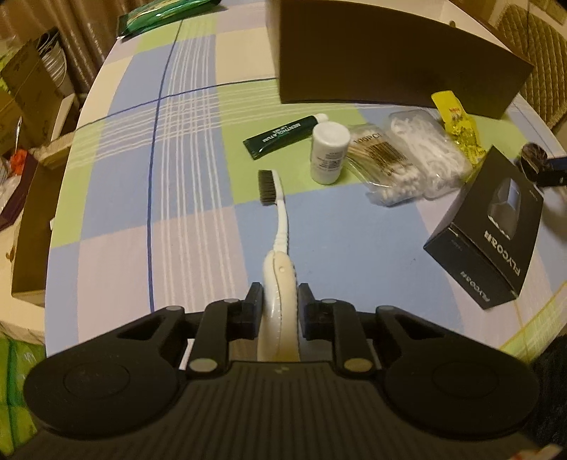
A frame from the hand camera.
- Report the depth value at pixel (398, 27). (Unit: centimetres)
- Approximately 17.2 cm.
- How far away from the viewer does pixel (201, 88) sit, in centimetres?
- Approximately 27.5 cm.
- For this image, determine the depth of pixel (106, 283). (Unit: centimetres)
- Approximately 17.2 cm.
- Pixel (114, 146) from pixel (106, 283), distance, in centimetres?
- Approximately 15.4 cm.
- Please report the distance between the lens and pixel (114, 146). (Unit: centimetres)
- Approximately 23.7 cm.
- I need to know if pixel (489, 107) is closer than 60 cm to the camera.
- Yep.
